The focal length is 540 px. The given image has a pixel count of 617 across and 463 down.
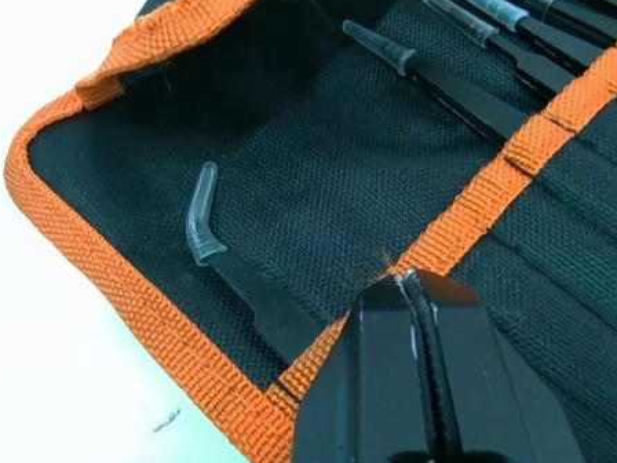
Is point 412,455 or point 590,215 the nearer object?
point 412,455

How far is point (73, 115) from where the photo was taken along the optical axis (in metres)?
0.139

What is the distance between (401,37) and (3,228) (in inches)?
4.28

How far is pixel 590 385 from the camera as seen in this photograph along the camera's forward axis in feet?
0.292

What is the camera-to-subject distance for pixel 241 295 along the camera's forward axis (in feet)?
0.367

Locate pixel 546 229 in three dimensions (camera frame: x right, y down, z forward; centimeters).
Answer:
(4.7, 0.0, 10.3)

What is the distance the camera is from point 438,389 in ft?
0.207

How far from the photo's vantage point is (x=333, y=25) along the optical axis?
0.147 metres

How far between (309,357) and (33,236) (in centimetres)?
7.3

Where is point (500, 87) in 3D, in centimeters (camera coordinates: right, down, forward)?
(4.7, -3.5, 12.8)

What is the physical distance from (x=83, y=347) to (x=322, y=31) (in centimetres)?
9.8

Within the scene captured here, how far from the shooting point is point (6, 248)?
0.128 meters

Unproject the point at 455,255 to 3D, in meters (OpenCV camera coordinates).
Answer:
(0.030, 0.005, 0.107)

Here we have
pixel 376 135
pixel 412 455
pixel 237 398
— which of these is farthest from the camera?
pixel 376 135

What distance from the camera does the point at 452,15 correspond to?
5.45 inches

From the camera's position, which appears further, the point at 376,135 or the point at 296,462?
the point at 376,135

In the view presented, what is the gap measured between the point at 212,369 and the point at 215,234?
0.030 metres

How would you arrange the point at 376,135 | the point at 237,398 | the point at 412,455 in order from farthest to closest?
the point at 376,135 > the point at 237,398 > the point at 412,455

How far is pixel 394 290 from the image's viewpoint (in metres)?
0.085

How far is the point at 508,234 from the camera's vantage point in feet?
0.346

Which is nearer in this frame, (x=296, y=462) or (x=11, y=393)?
(x=296, y=462)

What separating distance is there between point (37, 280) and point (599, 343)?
0.118 m
